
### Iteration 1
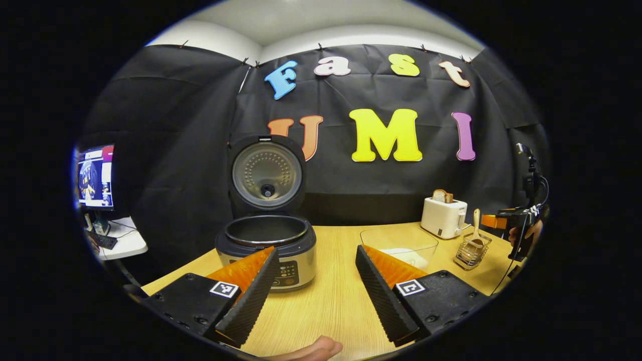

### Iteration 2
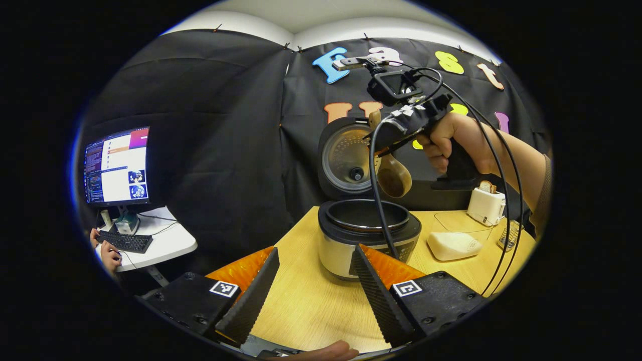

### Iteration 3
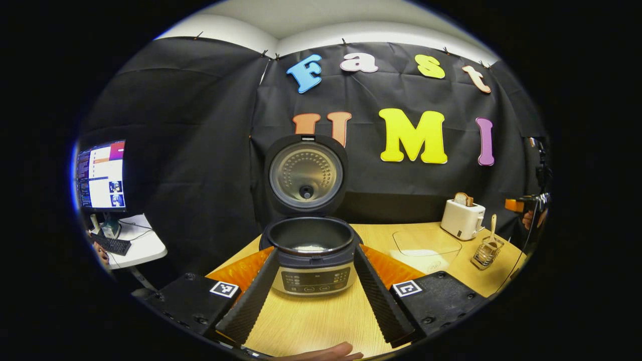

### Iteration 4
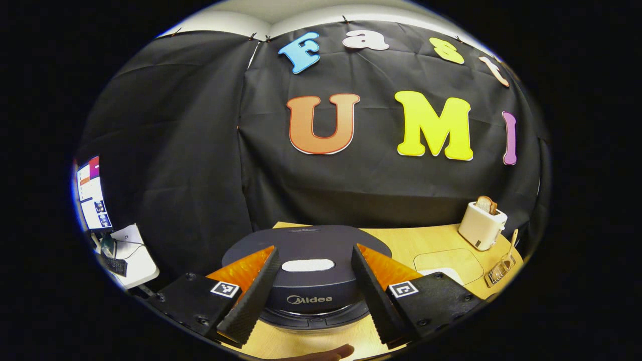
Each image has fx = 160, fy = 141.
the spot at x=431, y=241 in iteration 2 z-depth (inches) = 14.1
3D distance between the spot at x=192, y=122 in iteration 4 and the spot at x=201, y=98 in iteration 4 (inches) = 5.6
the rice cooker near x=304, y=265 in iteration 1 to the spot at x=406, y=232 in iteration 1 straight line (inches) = 20.5
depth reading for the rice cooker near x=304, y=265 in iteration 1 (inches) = 9.7
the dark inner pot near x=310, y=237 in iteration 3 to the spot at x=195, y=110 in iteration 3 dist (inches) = 34.2
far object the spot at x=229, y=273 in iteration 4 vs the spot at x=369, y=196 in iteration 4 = spot at x=369, y=196 in iteration 4
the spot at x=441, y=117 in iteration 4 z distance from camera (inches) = 15.7
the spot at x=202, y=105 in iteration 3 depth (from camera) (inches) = 22.7
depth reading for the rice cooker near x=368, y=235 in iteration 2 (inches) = 9.7
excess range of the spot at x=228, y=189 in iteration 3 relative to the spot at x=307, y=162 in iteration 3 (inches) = 13.8
